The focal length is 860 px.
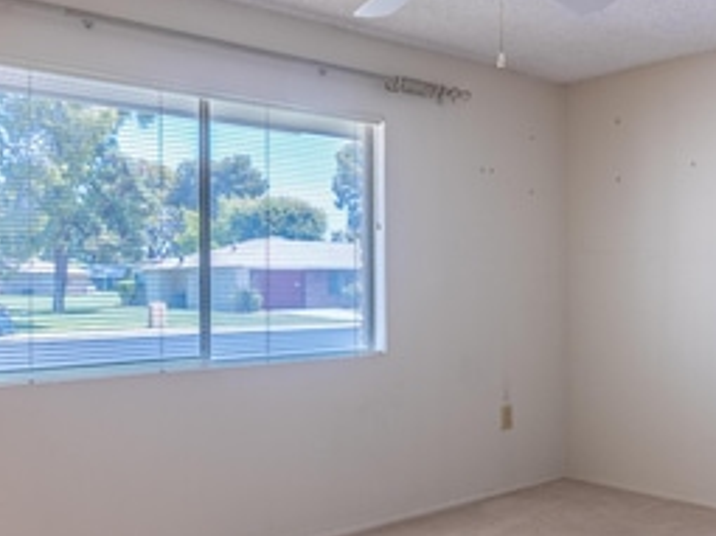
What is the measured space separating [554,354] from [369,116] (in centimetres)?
178

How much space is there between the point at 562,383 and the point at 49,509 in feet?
9.19

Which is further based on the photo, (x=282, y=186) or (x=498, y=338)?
(x=498, y=338)

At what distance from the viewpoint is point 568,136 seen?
484cm

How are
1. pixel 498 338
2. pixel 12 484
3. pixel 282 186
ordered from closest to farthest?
1. pixel 12 484
2. pixel 282 186
3. pixel 498 338

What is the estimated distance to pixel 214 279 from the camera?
11.5 ft

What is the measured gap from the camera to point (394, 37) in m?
4.00

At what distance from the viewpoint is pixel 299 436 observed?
12.2 feet

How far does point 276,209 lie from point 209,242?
36 centimetres

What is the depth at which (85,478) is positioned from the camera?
3194 millimetres

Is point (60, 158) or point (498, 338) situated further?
point (498, 338)

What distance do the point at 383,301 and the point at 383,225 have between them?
350 millimetres

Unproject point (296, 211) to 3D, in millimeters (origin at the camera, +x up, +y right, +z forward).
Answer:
(240, -244, 3767)

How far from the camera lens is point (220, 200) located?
3525mm

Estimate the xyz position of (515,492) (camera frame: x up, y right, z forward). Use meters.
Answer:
(-1.19, 0.84, 4.49)

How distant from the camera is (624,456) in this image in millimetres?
4538

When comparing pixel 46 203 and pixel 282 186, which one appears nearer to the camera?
pixel 46 203

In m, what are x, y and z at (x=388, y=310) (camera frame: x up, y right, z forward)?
(-0.20, 0.16, 4.02)

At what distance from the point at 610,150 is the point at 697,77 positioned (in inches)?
24.7

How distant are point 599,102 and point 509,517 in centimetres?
229

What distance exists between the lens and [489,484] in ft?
14.6

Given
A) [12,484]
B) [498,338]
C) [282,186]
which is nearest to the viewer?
[12,484]

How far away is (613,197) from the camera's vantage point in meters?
4.59
